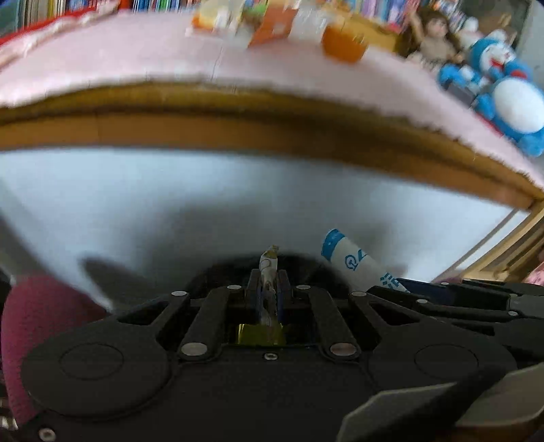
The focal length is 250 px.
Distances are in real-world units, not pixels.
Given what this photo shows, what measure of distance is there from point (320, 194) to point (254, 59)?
0.17 metres

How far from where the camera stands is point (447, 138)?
0.19m

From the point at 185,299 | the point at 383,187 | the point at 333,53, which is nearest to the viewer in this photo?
the point at 185,299

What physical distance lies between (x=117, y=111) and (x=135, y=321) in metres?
0.17

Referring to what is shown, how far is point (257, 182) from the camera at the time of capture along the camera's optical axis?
273 mm

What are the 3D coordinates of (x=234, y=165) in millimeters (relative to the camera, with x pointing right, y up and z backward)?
(-37, 50, -253)

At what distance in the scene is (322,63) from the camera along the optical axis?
210 mm

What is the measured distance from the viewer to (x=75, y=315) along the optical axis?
18.2cm

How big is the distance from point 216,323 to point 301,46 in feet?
0.99

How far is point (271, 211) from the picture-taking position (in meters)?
0.31

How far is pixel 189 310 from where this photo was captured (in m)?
0.09

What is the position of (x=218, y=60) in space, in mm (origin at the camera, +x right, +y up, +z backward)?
(-38, 113, -159)

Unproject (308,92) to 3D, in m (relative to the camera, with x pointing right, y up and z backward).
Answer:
(0.026, 0.083, -0.157)

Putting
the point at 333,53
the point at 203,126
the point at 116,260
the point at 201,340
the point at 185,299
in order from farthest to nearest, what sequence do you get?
the point at 116,260 → the point at 333,53 → the point at 203,126 → the point at 185,299 → the point at 201,340

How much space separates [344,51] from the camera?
23.9 centimetres

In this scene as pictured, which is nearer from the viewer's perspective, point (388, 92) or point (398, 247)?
point (388, 92)

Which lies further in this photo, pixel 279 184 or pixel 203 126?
pixel 279 184

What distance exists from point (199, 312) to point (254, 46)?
237mm

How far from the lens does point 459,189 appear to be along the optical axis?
26.6 cm

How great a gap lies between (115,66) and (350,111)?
175 millimetres

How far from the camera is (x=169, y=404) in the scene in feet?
0.13

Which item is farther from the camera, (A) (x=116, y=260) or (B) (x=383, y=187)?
(A) (x=116, y=260)

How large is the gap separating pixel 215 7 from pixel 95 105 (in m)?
0.17
